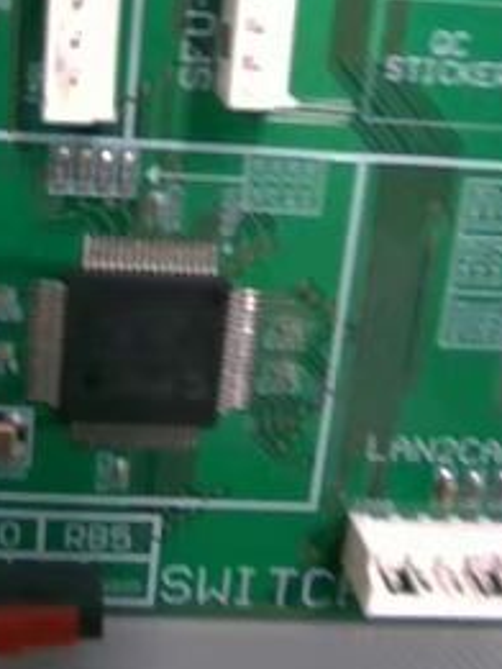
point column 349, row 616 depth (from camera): 7.2cm
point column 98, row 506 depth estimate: 6.5cm
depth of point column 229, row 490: 6.7cm
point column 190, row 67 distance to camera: 5.5cm
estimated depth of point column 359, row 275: 6.2cm
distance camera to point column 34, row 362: 6.1cm
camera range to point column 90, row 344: 6.0cm
